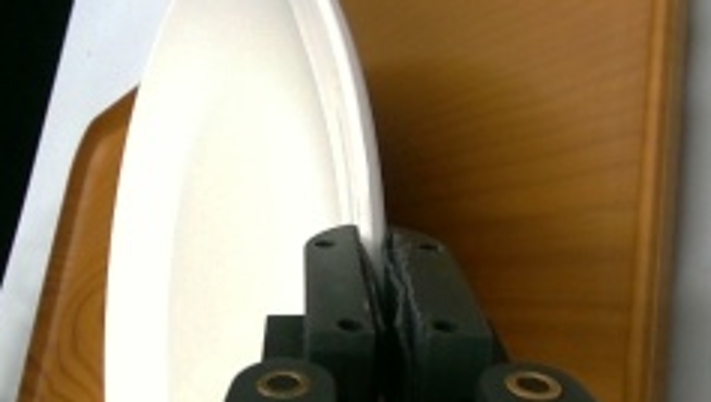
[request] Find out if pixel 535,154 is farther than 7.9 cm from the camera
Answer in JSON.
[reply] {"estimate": true}
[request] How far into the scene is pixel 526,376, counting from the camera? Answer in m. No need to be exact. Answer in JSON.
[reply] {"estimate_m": 0.07}
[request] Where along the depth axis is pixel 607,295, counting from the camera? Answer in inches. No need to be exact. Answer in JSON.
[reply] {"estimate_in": 5}
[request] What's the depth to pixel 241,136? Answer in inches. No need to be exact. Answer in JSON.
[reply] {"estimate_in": 9}
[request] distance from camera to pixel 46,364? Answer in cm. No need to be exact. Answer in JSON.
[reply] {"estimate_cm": 38}
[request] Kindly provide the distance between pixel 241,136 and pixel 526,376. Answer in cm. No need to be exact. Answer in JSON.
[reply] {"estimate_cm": 16}
